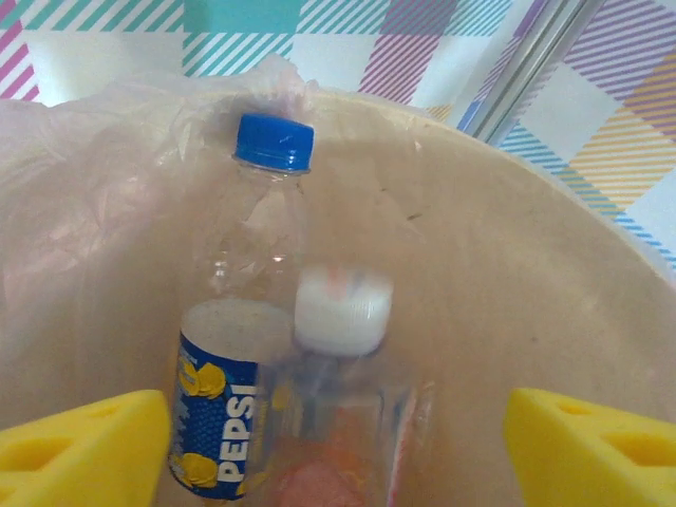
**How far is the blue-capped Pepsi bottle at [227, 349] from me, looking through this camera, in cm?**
17.3 cm from the camera.

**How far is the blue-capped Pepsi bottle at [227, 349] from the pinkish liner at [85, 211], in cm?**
roughly 7.7 cm

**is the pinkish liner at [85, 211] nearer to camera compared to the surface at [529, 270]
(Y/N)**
Y

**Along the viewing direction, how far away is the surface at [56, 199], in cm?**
Approximately 11.8 cm.

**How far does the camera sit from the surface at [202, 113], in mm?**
Estimated at 148 mm.

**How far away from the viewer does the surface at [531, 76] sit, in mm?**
Around 512 mm.

